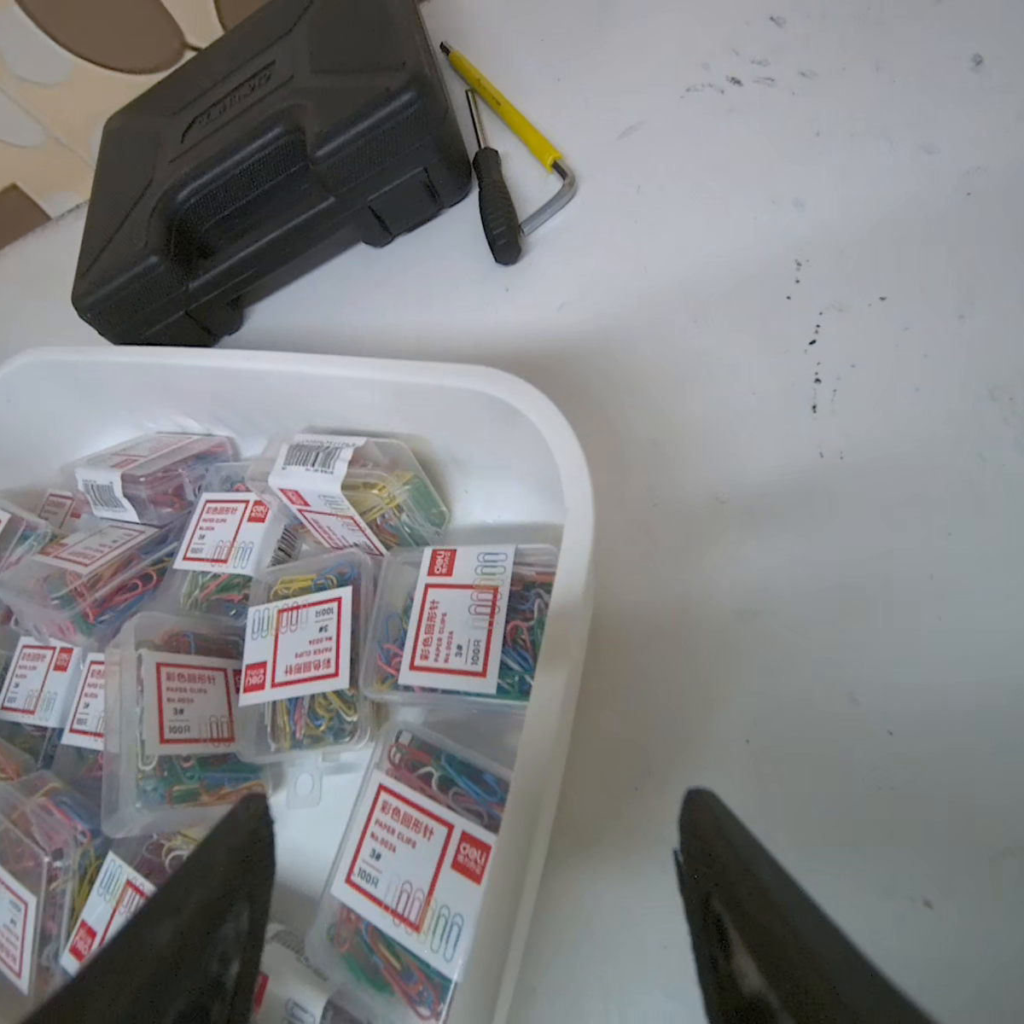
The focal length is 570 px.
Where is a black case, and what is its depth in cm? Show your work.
Position in the image: (288, 151)
Endpoints: (77, 267), (435, 61)
Apparent span = sqrt((435 - 77)**2 + (267 - 61)**2) = 413 px
Actual span ~ 22.8 cm
Distance from the camera = focal length * actual span / apparent span = 570 * 22.8 / 413 = 31.5 cm
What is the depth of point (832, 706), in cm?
16.9
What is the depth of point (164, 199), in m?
0.32
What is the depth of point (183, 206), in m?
0.32
